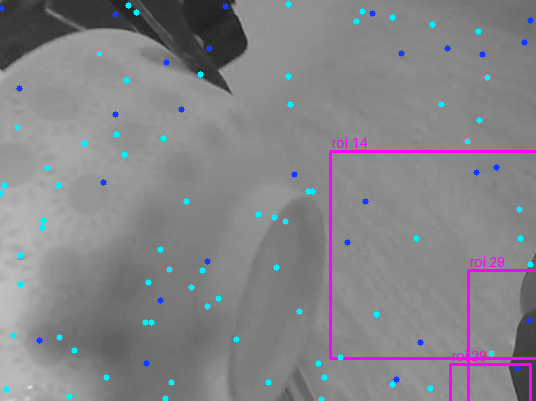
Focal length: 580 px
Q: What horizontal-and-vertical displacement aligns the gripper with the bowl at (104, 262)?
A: left by 26 millimetres, up by 7 millimetres
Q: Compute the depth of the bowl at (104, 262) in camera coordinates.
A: 103 millimetres
